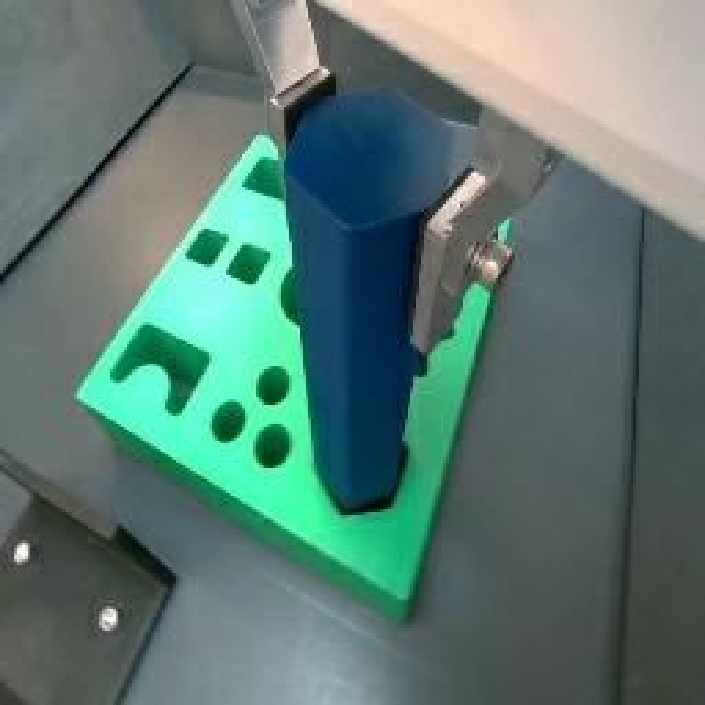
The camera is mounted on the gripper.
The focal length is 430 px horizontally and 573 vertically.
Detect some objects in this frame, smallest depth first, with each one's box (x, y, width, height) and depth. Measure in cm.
black metal bracket: [0, 452, 176, 253], 26.4 cm
green block with holes: [77, 138, 410, 484], 27.7 cm

